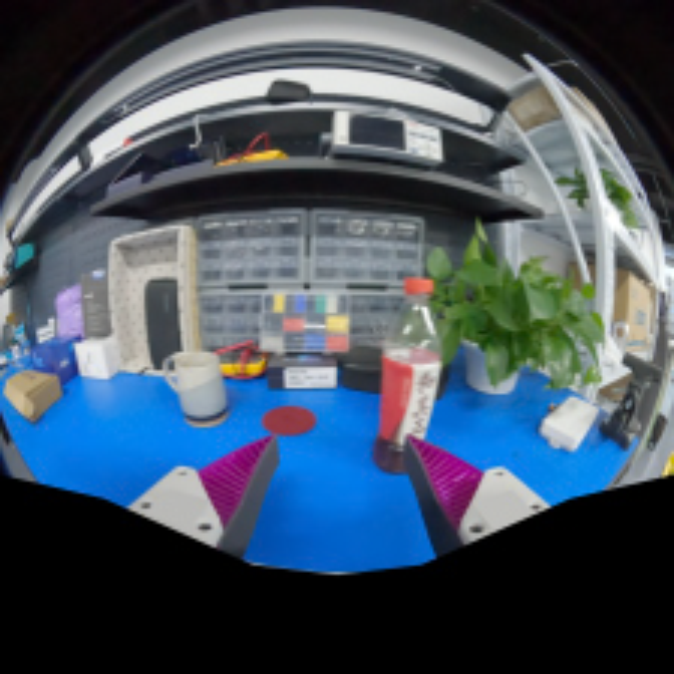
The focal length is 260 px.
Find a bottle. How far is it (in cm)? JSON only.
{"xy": [413, 356], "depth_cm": 23.9}
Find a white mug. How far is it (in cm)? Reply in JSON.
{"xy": [194, 377], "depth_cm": 33.8}
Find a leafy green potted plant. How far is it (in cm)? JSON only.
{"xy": [531, 314], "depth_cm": 27.7}
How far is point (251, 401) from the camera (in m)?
0.466
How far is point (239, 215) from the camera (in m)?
0.548
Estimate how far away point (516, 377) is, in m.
0.487
